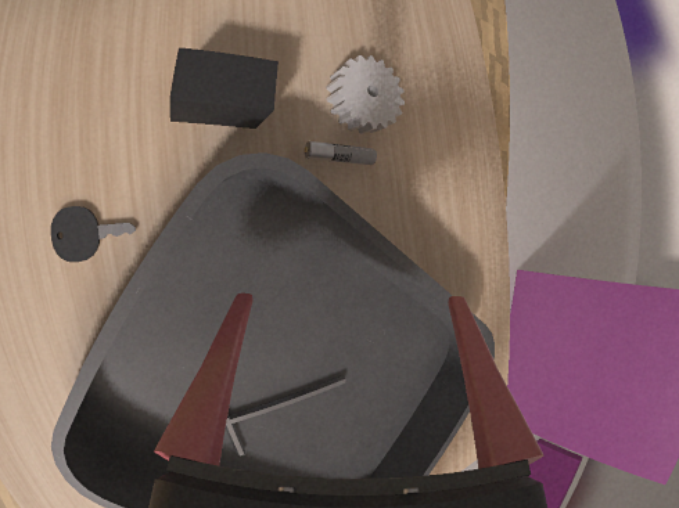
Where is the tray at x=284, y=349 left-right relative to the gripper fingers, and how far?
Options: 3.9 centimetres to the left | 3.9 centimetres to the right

3.9 centimetres to the left

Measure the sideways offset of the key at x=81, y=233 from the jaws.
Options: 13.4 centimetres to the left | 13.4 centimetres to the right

13.4 centimetres to the left

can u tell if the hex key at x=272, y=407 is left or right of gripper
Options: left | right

left

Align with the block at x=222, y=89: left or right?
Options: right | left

left

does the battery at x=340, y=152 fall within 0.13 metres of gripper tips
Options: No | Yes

Yes

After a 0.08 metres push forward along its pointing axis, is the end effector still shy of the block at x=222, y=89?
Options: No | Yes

No

